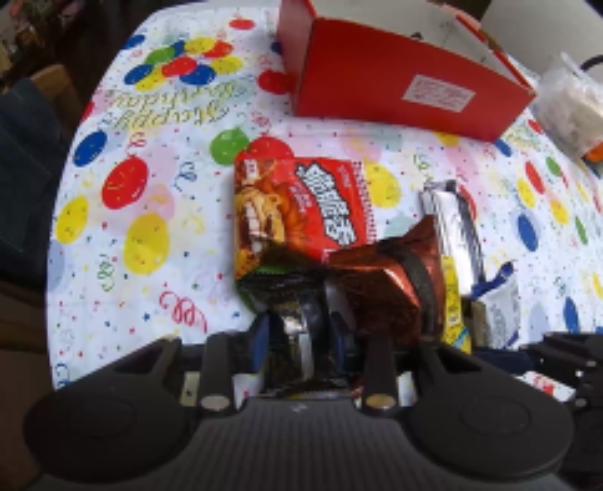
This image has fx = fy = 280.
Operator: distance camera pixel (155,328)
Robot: 6.5 inches.
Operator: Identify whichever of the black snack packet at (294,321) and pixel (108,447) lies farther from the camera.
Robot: The black snack packet at (294,321).
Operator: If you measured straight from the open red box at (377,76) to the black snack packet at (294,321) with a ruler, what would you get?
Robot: 8.4 inches.
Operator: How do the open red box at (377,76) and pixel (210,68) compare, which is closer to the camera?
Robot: The open red box at (377,76).
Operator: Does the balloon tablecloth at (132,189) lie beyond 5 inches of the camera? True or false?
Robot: True.
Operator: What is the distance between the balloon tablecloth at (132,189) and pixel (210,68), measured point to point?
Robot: 7.2 inches.
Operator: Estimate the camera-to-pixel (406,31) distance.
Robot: 12.7 inches.
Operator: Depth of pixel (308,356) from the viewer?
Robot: 5.7 inches.
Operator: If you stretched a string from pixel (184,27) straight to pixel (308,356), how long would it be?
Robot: 18.8 inches.
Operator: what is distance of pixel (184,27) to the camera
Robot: 12.2 inches.
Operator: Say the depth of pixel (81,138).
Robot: 8.4 inches.
